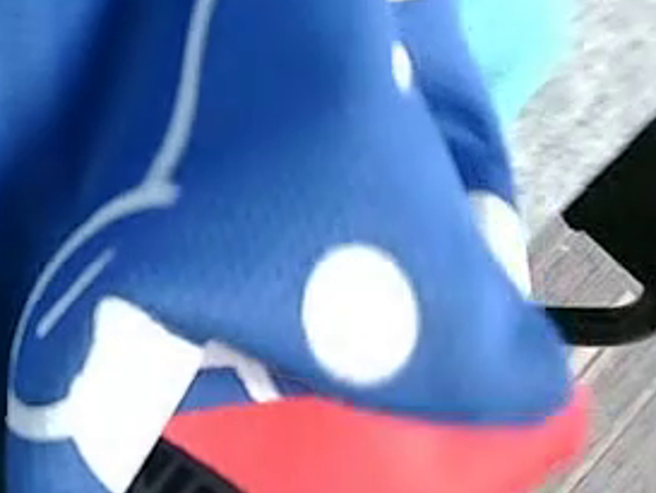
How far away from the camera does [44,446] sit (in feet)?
0.35

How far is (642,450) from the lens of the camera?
1.28 metres

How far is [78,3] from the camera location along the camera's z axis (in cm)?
13.3

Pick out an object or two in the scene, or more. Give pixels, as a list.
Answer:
- red cloth [354,486]

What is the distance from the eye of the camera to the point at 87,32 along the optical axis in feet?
0.44

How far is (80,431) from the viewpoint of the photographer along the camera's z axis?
0.353 feet
